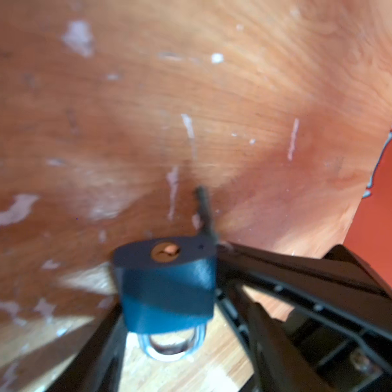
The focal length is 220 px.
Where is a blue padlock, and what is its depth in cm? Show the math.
Position in the image: (165, 291)
Edge pixels: (122, 304), (214, 294)
Size in the image = √((214 - 122)² + (304 - 294)²) = 93 px
Actual size ≈ 3.6 cm
Distance from the camera = focal length · actual size / size in the image = 220 · 3.6 / 93 = 8.5 cm
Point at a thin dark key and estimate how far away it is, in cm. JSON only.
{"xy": [205, 211], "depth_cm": 11.3}
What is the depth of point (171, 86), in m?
0.076
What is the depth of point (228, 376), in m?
0.232
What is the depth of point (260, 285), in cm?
9.5
